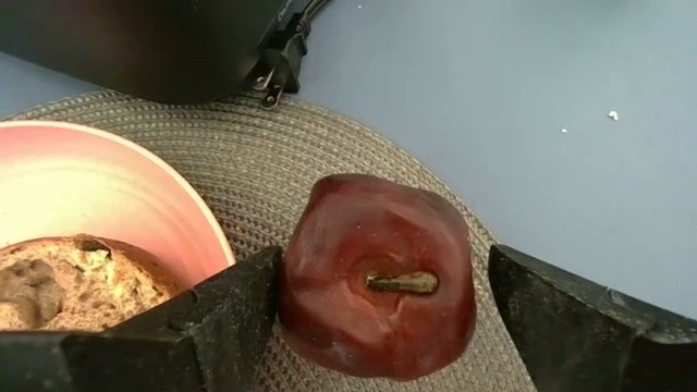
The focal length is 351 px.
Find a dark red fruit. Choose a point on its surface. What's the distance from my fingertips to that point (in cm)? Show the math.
Where the fingertips would meet: at (383, 257), depth: about 10.9 cm
Dark red fruit: at (375, 277), depth: about 8.7 cm
Forward = object depth - fingertip depth = 8.7 - 10.9 = -2.2 cm
Right of the fingertips: about -0.4 cm
Down from the fingertips: about 0.1 cm
Straight-line distance = sqrt(forward^2 + right^2 + down^2) = sqrt((-2.2)^2 + (-0.4)^2 + 0.1^2) = 2.2 cm
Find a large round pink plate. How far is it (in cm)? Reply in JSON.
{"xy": [98, 186], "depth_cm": 15.8}
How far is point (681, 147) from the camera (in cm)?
17.3
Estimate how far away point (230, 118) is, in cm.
17.6
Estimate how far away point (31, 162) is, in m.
0.153
